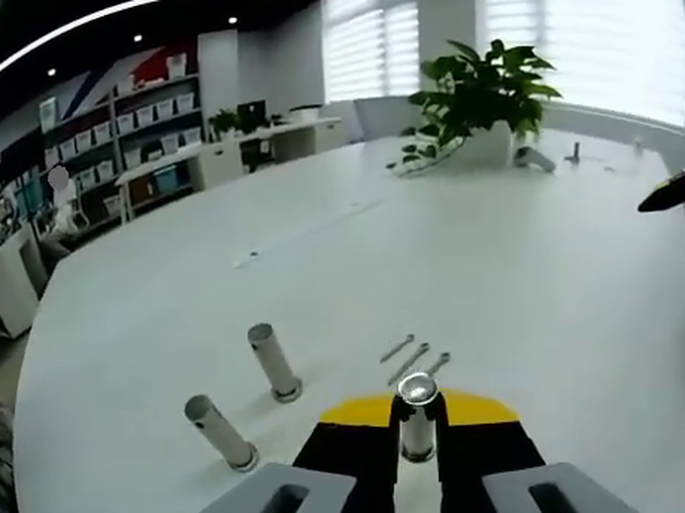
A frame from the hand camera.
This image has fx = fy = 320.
The estimated depth of the surface at (348, 208) from the camera is 583 millimeters.
The distance from the camera to the surface at (258, 105) is 3348 millimeters.
In camera coordinates, the surface at (412, 309) has a depth of 302 millimeters.
Of the surface at (326, 111) and the surface at (449, 422), the one farther from the camera is the surface at (326, 111).
The straight-line distance between the surface at (258, 105) and the surface at (348, 208) is 3398 millimeters.
